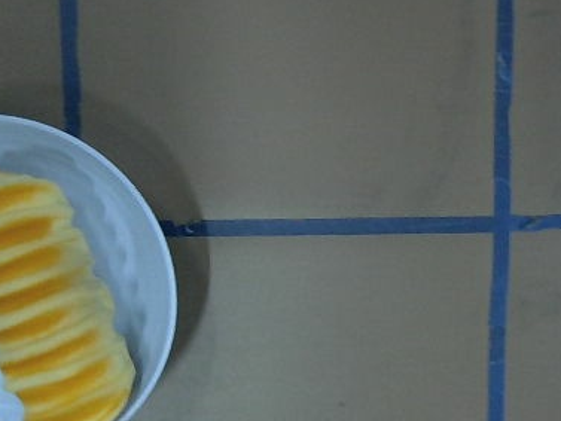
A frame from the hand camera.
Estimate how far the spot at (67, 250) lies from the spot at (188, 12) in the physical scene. Around 15cm.
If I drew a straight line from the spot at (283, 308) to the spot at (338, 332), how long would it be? About 4cm.
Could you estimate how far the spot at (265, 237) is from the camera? Somewhere near 41cm.
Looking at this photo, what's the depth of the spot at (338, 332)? That's 41cm.
